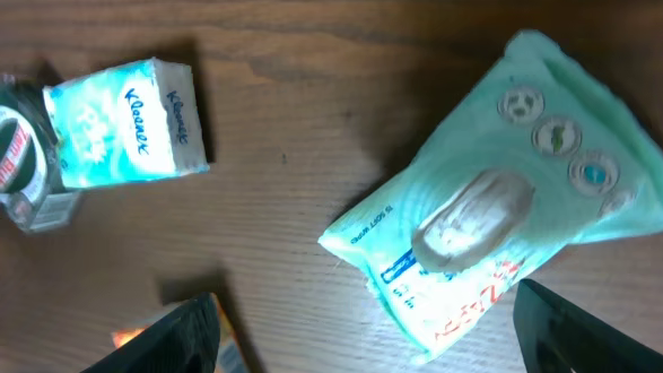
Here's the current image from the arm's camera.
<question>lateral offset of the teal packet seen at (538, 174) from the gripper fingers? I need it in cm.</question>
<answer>5.7 right</answer>
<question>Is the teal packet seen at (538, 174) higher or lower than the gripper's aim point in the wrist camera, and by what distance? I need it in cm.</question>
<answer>2.6 up</answer>
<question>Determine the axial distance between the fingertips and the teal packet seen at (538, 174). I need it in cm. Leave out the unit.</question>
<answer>3.6</answer>
